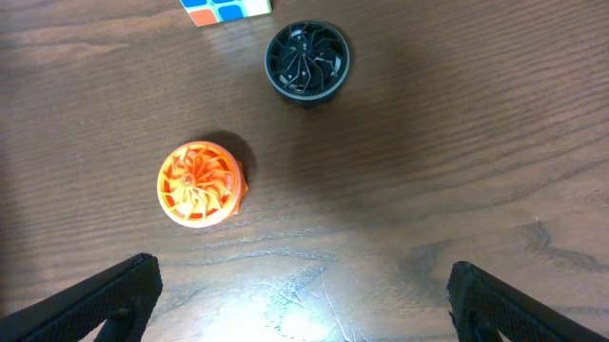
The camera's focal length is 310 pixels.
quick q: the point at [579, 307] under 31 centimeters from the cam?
Yes

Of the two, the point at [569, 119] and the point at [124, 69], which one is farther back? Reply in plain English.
The point at [124, 69], by depth.

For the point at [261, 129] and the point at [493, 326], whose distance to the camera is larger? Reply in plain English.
Looks like the point at [261, 129].

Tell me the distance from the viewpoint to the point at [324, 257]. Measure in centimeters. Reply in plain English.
19.4 centimeters.

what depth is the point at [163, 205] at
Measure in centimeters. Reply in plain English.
Roughly 18.3 centimeters.

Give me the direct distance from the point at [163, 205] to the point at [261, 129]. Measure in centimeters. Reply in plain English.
Just about 7.8 centimeters.

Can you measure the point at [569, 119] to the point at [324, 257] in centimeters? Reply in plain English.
About 17.6 centimeters, straight-line.

